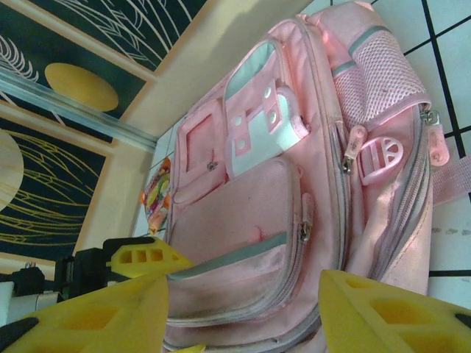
### Which horizontal side of the zip slider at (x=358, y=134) does the robot's hand occupy in the photo?
left

### moving the gripper right: does that increase its distance from the bag at (x=302, y=173)?
Nope.

